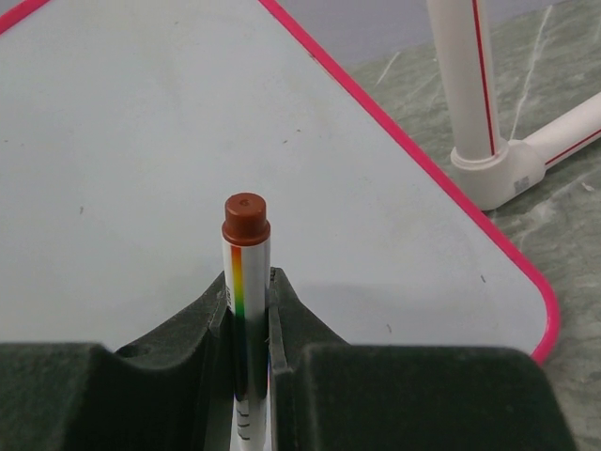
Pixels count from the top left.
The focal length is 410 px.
Of the spot at pixel x=566, y=165 and the spot at pixel x=100, y=259, the one farther from the camera is the spot at pixel x=566, y=165.
The spot at pixel x=598, y=256 and the spot at pixel x=581, y=298 are 0.03 m apart.
The spot at pixel x=167, y=147 lies at roughly 0.18 m from the camera.
The spot at pixel x=581, y=298 has a depth from the camera of 0.23 m.
Between the spot at pixel x=598, y=256 and the spot at pixel x=60, y=333, the nearer to the camera turns out to be the spot at pixel x=60, y=333.
The direct distance between the spot at pixel x=566, y=165 and the spot at pixel x=100, y=259 works out to 0.30 m.
In the real scene, the spot at pixel x=88, y=215 and the spot at pixel x=167, y=147 are separated by 0.04 m, point to point.
The picture puts the spot at pixel x=88, y=215 at a depth of 0.16 m.
